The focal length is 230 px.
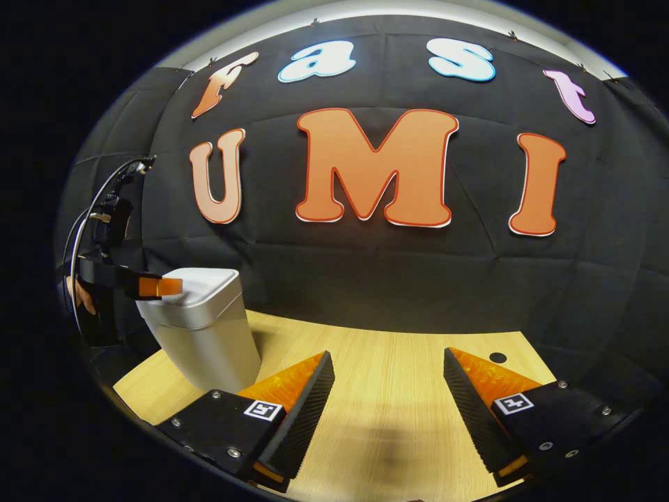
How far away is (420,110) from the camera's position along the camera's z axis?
41.1 centimetres

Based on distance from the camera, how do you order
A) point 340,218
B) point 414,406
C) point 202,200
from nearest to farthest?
point 414,406, point 340,218, point 202,200

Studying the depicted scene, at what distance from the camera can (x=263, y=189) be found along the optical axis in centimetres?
59.3

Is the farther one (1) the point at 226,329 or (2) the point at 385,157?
(2) the point at 385,157

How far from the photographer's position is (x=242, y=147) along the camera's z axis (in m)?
0.56

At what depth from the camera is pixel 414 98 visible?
0.41 m

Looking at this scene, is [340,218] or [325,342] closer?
[340,218]

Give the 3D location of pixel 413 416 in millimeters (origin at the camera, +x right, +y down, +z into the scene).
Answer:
(151, 429, 344)

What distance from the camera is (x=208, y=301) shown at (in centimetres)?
36.9

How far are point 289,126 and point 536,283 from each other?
0.90 m

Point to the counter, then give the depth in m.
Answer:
(385, 376), 0.505 m

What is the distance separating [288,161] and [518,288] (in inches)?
31.43

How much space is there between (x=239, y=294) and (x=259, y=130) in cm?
50.6

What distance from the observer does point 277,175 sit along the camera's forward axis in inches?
22.25

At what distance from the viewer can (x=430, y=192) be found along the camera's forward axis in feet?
1.59

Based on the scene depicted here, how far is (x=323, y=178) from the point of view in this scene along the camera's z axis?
54.7cm

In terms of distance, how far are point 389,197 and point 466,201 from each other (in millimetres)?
196

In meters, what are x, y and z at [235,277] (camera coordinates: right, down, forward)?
(-0.248, 0.069, 0.505)
